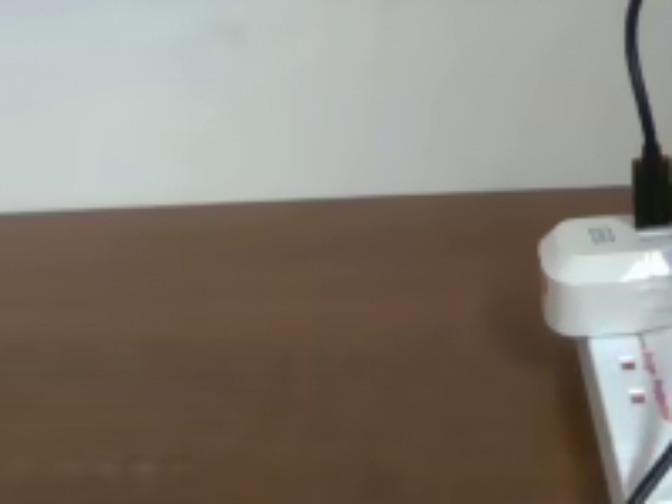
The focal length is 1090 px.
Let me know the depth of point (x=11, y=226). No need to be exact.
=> 25 in
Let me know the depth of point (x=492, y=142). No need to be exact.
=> 24 in
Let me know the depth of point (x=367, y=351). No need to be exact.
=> 19 in
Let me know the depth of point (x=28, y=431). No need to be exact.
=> 18 in
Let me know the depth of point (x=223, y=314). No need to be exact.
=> 21 in
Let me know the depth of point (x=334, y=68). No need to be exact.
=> 24 in
